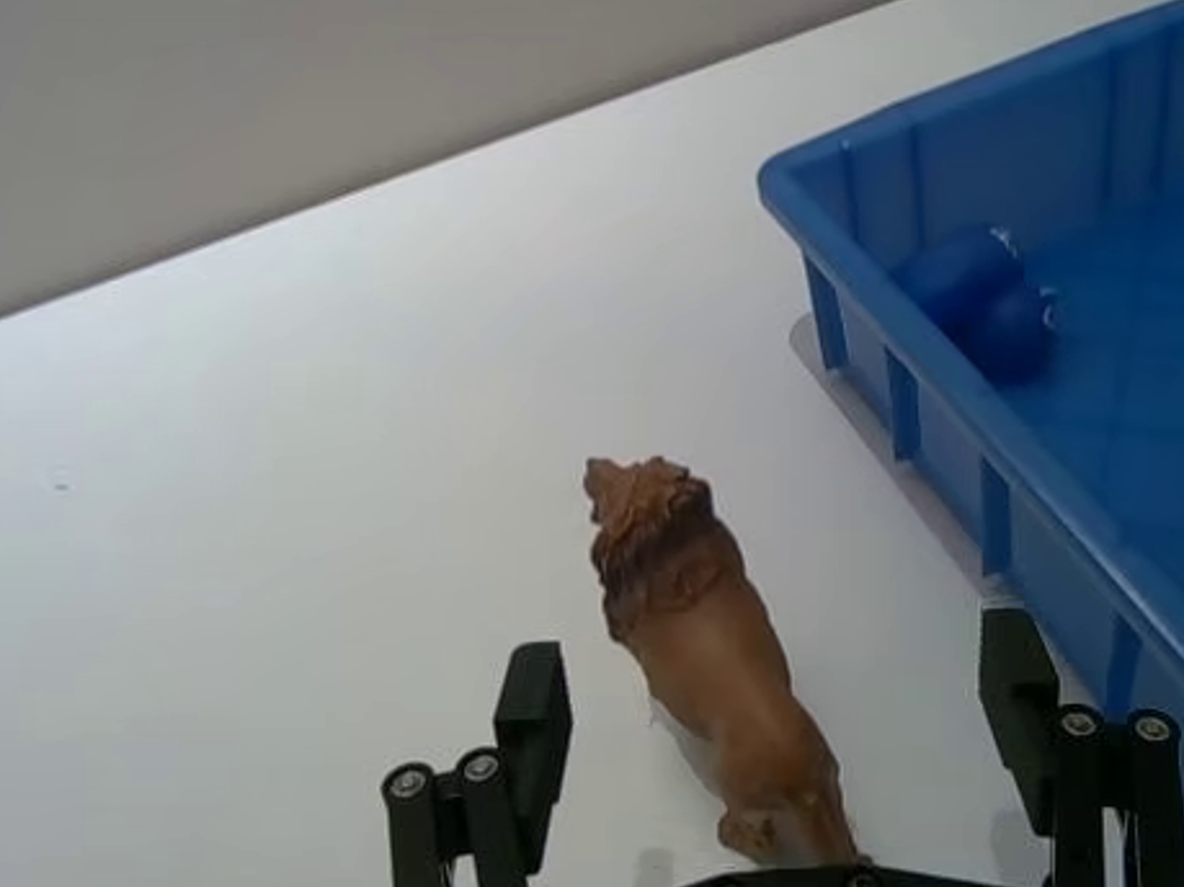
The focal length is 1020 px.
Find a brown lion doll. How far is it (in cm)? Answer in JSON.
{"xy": [705, 656], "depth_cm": 19.9}
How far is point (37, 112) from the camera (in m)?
0.42
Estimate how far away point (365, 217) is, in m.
0.45
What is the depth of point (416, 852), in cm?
13.7
